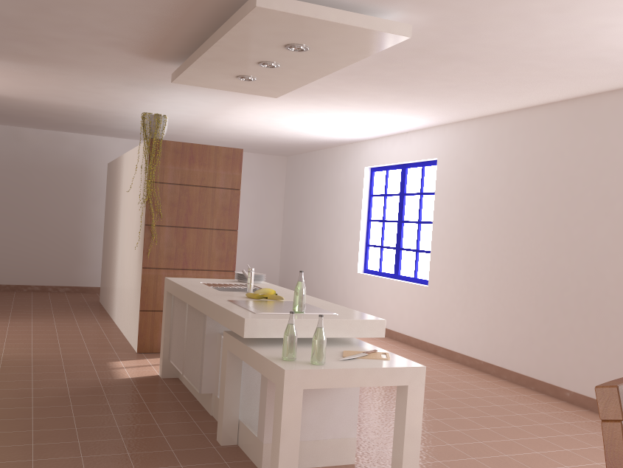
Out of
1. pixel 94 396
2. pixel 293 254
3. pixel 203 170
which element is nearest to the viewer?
pixel 94 396

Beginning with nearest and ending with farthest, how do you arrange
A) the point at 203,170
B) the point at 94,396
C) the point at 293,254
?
1. the point at 94,396
2. the point at 203,170
3. the point at 293,254

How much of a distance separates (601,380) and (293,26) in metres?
3.57

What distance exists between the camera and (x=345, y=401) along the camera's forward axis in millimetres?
3542

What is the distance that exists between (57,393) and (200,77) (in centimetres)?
253

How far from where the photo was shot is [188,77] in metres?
5.02

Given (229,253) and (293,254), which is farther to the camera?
(293,254)

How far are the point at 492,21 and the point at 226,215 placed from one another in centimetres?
339

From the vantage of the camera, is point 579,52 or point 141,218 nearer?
point 579,52

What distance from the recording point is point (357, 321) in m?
3.56

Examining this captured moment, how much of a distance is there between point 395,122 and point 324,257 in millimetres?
3138

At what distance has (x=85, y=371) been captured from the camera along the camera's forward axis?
17.2ft

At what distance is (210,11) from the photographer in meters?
3.83

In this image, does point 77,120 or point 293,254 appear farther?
point 293,254

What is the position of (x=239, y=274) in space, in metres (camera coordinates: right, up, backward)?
(-0.58, -0.33, -5.33)

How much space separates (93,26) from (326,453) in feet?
10.0

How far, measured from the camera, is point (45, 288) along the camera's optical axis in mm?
10099

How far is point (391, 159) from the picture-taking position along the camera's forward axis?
323 inches

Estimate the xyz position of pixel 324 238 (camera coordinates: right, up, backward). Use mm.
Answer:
(190, -62, -9951)

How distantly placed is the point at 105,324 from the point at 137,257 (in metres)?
1.58

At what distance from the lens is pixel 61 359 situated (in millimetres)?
5585

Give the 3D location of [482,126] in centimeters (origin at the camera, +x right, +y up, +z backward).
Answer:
(171, 107, -659)

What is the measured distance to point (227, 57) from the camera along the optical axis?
4333 millimetres
